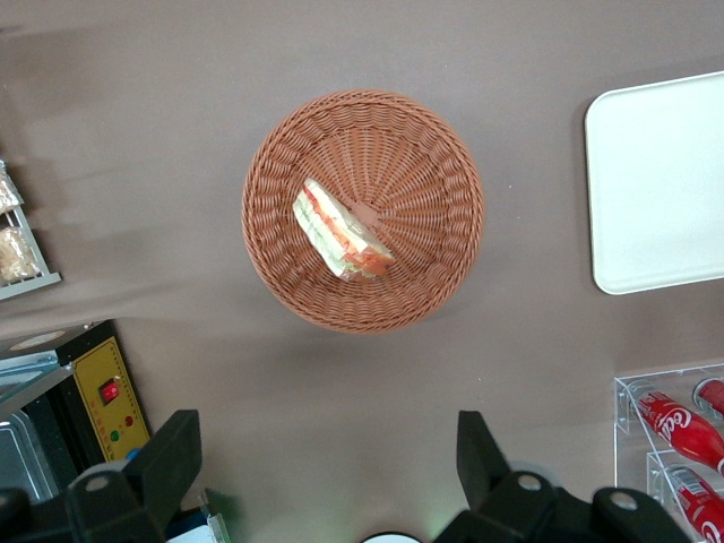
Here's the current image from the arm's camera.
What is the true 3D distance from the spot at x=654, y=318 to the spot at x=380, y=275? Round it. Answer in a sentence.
The Euclidean distance from the spot at x=654, y=318 to the spot at x=380, y=275 measures 16 inches.
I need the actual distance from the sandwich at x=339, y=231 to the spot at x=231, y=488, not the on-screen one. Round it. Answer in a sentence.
From the sandwich at x=339, y=231 to the spot at x=231, y=488 it is 18 inches.
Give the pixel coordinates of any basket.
x=362, y=210
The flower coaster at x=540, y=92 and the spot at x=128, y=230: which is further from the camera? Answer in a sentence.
I'd need a view that shows the flower coaster, and this one doesn't.
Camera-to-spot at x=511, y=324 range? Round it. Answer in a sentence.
By my estimate, the spot at x=511, y=324 is 24 inches from the camera.
